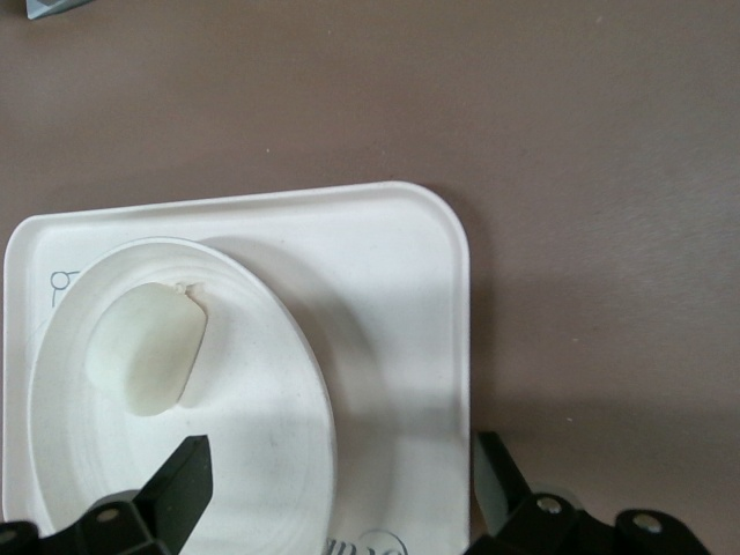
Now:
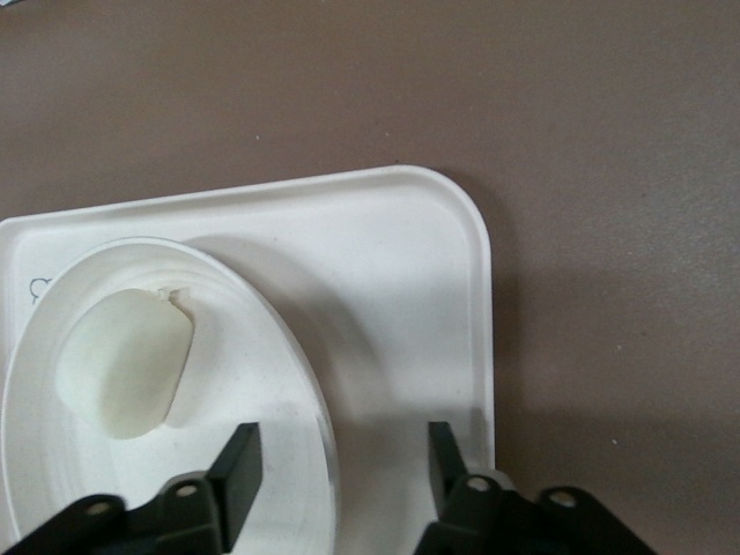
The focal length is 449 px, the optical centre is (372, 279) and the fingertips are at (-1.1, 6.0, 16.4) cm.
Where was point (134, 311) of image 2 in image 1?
[155, 303]
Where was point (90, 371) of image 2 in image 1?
[118, 355]
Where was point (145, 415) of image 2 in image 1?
[163, 395]
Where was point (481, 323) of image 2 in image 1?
[460, 319]
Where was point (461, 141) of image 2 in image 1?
[447, 162]
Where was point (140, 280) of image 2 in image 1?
[158, 275]
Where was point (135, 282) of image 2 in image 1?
[154, 277]
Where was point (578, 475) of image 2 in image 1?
[539, 448]
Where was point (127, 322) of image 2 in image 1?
[150, 312]
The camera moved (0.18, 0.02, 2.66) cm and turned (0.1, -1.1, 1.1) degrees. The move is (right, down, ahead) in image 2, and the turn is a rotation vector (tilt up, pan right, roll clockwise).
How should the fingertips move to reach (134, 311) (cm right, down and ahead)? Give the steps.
Match in image 1: (155, 303)
Lens distortion: small
With the camera's turn undone = (155, 303) rotated by (-0.1, 1.1, -1.1) degrees = (166, 308)
Shift in x = 166 − 134 = 32 px
Pixels from centre = 166 − 372 = -206 px
Depth = (focal length × move right − pixels from centre × move ahead) ÷ shift = (449 × 0.18 − (-206) × 2.66) ÷ 32 = (80.82 − (-547.96)) ÷ 32 = 628.78 ÷ 32 = 19.6 cm
Right of the camera = (x − centre x) × depth ÷ focal length = (134 − 372) × 19.6 ÷ 449 = -10.4 cm
Down from the camera = (y − centre y) × depth ÷ focal length = (311 − 279) × 19.6 ÷ 449 = 1.4 cm
Offset = (right, down, depth) − fingertips = (-10.4, 1.4, 19.6) − (-1.1, 6.0, 16.4) = (-9.3, -4.6, 3.2) cm
Between the fingers? no
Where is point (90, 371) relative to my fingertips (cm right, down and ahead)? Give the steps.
Match in image 1: (118, 355)
Lens distortion: small
With the camera's turn undone = (118, 355) rotated by (-0.1, 1.1, -1.1) degrees = (131, 360)
Shift in x = 131 − 90 = 41 px
Pixels from centre = 131 − 372 = -241 px
Depth = (focal length × move right − pixels from centre × move ahead) ÷ shift = (449 × 0.18 − (-241) × 2.66) ÷ 41 = (80.82 − (-641.06)) ÷ 41 = 721.88 ÷ 41 = 17.6 cm
Right of the camera ≈ -11.2 cm
Down from the camera ≈ 3.7 cm
Offset = (right, down, depth) − fingertips = (-11.2, 3.7, 17.6) − (-1.1, 6.0, 16.4) = (-10.1, -2.3, 1.2) cm
Between the fingers? no
